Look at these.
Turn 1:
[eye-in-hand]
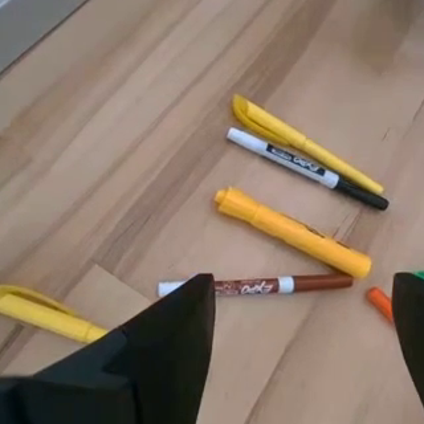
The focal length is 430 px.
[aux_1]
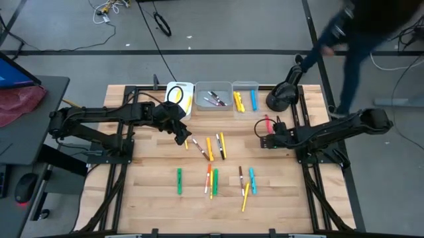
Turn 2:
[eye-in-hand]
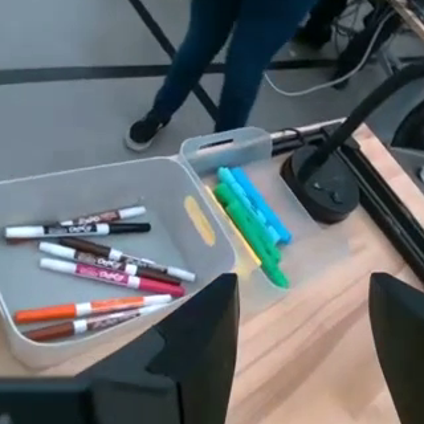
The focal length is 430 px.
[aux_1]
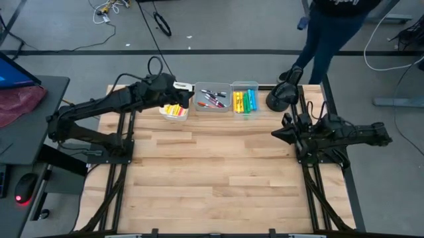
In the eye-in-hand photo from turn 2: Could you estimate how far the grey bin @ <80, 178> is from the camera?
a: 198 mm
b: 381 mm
b
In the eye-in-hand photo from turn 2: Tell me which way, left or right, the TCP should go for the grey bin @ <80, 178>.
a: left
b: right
a
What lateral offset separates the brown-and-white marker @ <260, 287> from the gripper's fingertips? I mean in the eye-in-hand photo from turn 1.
left 16 mm
